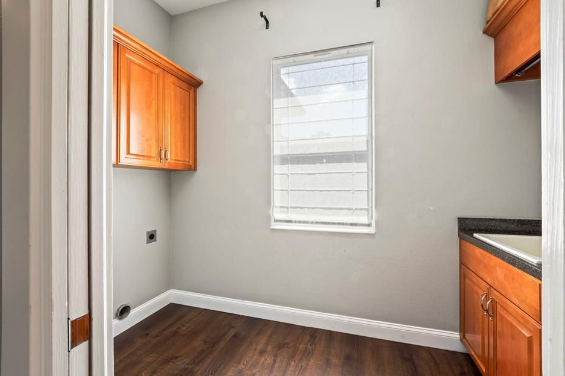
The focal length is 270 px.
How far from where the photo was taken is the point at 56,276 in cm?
50

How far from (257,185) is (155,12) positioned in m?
1.91

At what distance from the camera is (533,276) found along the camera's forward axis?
3.48ft

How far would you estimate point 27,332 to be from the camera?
1.60 ft

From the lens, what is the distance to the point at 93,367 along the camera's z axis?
1.86 feet

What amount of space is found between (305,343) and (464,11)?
268 cm

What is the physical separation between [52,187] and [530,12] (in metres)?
2.15

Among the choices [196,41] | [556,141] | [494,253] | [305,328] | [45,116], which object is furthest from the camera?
[196,41]

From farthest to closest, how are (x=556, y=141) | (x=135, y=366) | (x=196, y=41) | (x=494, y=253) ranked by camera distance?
1. (x=196, y=41)
2. (x=135, y=366)
3. (x=494, y=253)
4. (x=556, y=141)

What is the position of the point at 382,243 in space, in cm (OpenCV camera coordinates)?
(79, 43, 209)

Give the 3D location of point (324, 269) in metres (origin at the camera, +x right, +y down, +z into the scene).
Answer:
(0.36, 0.68, 2.24)

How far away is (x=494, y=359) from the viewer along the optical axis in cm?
140

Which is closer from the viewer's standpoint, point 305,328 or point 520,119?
point 520,119

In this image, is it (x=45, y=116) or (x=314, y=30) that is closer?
(x=45, y=116)

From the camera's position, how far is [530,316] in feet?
3.59

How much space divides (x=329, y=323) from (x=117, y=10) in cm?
305

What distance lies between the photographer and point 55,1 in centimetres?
50

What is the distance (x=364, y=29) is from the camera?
211 centimetres

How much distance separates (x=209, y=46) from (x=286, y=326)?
2.64 meters

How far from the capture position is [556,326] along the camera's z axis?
0.33m

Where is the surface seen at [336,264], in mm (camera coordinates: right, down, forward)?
(448, 629, 2209)

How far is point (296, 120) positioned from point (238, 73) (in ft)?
2.37
